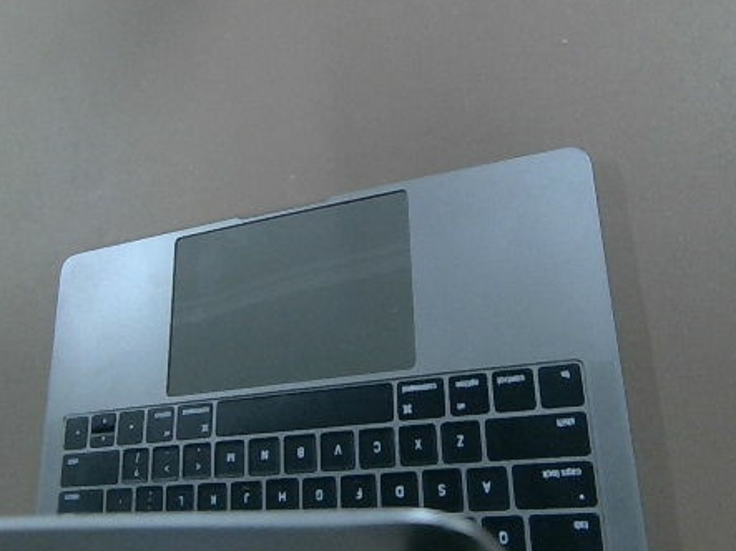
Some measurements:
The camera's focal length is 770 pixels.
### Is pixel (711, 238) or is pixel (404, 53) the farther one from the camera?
Pixel (404, 53)

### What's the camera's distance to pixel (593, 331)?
About 0.307 meters

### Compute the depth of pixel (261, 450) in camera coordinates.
About 0.359 meters

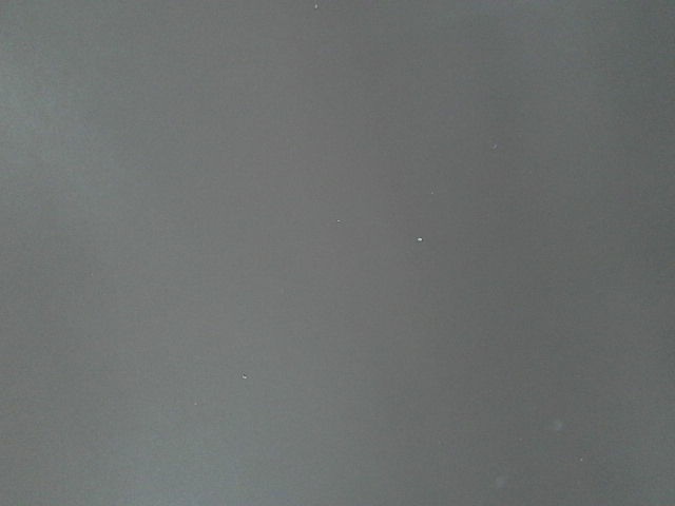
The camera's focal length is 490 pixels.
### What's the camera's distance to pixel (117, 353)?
About 0.399 meters

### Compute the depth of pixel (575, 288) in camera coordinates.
About 0.390 meters

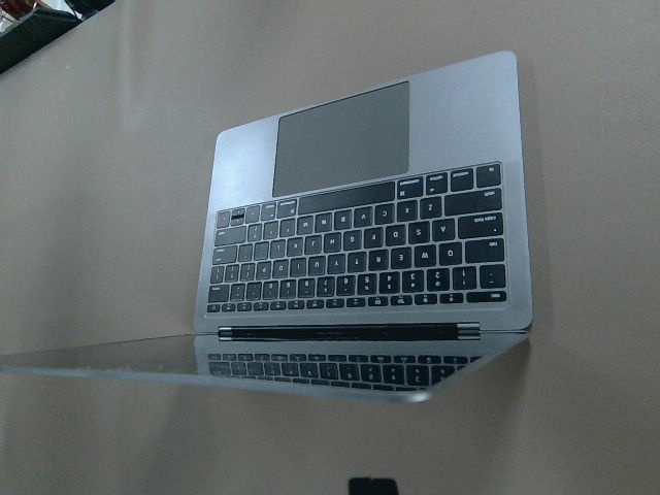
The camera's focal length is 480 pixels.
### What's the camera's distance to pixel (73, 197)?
About 0.641 meters

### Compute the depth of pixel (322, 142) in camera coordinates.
About 0.432 meters

